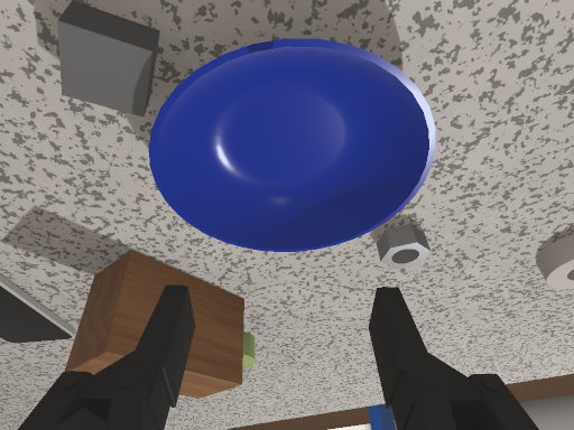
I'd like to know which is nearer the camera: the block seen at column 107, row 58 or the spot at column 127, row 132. The block seen at column 107, row 58
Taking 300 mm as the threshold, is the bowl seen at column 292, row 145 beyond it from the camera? No
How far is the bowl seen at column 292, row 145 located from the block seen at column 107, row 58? 97 mm
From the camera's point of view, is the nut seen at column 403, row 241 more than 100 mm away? Yes
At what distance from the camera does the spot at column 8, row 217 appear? 249 mm
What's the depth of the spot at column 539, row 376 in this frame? 634 mm
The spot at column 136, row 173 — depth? 223 mm
